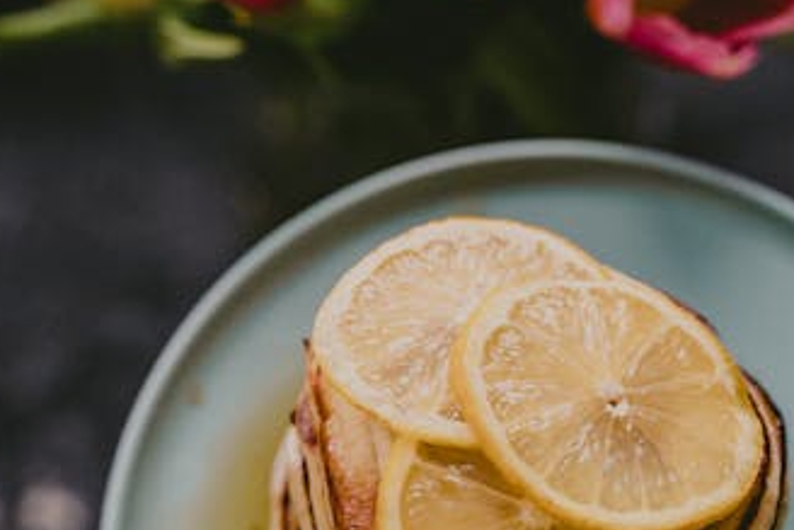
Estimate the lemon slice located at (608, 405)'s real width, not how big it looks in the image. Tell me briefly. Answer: My estimate is 5.3 centimeters.
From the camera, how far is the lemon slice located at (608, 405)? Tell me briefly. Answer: The lemon slice located at (608, 405) sits about 55.9 centimeters away.
